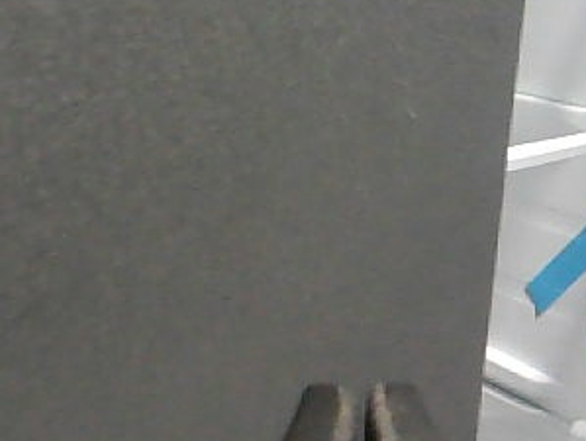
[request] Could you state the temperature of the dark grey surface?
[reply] The temperature of the dark grey surface cannot be determined from the photograph.
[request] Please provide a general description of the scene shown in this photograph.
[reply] A flat, dark grey surface fills most of the view, with the tips of two gripper fingers visible at the bottom edge. To the right, beyond the edge of this surface, there is a bright white area with what appear to be ledges or shelves, along with a strip of blue material.
[request] Tell me whether the spot at pixel x=8, y=357 is closer to the camera than the spot at pixel x=410, y=112. Return a boolean.
[reply] true
